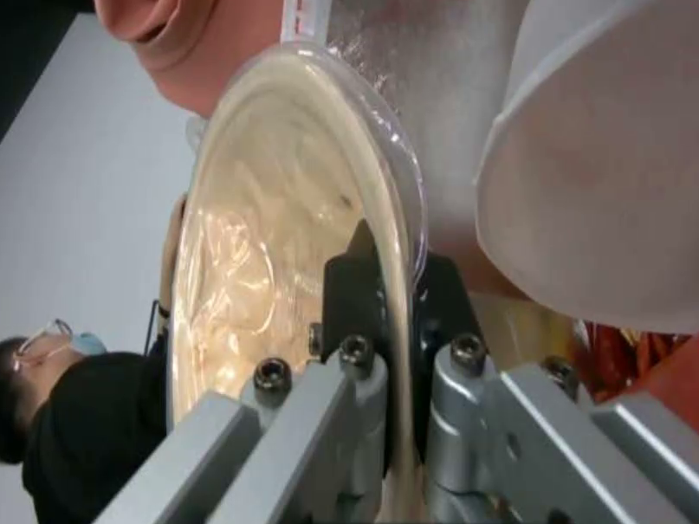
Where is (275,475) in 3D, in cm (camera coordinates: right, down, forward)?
(-1.2, 2.6, 6.8)

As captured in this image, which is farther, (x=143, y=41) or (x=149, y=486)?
(x=143, y=41)

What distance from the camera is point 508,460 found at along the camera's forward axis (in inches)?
3.37

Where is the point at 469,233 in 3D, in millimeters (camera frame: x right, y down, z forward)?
(103, -19, 365)

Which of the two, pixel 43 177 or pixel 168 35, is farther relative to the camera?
pixel 43 177

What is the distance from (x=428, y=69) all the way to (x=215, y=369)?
8.93 inches

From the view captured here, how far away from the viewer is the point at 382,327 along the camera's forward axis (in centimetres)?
10.9

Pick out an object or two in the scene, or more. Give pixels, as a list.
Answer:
- wide white bowl [623,189]

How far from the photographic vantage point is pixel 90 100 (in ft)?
11.853

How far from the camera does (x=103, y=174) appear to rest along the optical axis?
10.899ft

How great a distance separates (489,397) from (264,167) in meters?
0.121

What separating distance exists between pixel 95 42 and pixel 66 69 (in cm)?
32.3

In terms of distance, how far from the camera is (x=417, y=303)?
0.114 metres

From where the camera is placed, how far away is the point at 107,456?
710mm

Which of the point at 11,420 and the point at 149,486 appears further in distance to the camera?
the point at 11,420

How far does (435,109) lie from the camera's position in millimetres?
329

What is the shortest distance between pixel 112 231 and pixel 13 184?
104.5 centimetres

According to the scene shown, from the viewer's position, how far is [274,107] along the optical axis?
0.522 feet
